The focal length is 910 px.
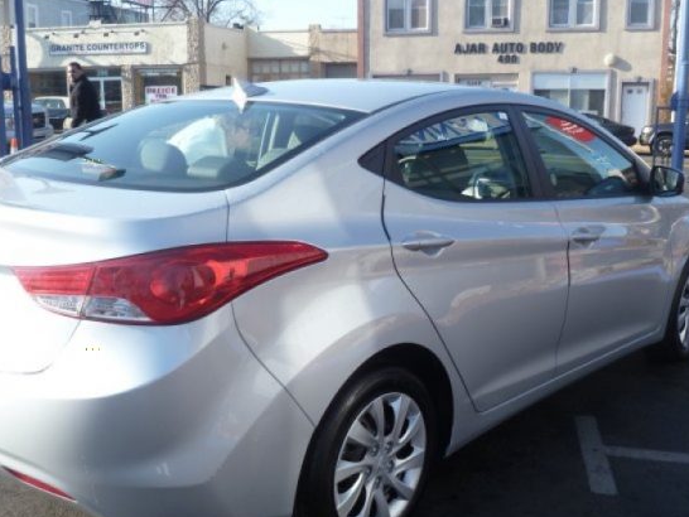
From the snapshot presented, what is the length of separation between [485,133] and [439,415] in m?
1.23

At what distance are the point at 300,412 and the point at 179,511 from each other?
0.46 metres

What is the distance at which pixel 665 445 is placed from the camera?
4264 millimetres

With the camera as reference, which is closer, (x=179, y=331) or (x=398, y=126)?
(x=179, y=331)

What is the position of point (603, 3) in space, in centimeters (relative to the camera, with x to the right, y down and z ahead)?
(1035, -1019, 3673)

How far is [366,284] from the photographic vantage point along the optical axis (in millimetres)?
2990

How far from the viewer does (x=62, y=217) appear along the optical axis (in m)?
2.68

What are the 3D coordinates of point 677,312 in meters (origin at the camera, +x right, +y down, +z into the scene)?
(1.89, 0.31, 5.19)

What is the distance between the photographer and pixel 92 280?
2.55 meters

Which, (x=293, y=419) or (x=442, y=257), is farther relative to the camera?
(x=442, y=257)

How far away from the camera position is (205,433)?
8.45 ft

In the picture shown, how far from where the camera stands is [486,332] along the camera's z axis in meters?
3.54

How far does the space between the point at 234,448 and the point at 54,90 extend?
43782mm

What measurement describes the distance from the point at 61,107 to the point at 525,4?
1909 centimetres

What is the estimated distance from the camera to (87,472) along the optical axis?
2.56 m

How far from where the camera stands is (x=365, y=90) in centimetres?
381

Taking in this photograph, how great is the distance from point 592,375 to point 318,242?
2.99 m

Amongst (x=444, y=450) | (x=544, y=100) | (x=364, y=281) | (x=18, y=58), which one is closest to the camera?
(x=364, y=281)

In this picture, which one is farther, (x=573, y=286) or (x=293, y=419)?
(x=573, y=286)

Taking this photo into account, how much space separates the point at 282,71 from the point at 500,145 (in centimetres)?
4313

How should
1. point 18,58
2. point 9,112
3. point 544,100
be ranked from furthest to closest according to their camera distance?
point 9,112 → point 18,58 → point 544,100

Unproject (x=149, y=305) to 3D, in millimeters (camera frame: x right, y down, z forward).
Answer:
(-542, 132, 2527)

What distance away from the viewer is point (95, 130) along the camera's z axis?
3.85 meters
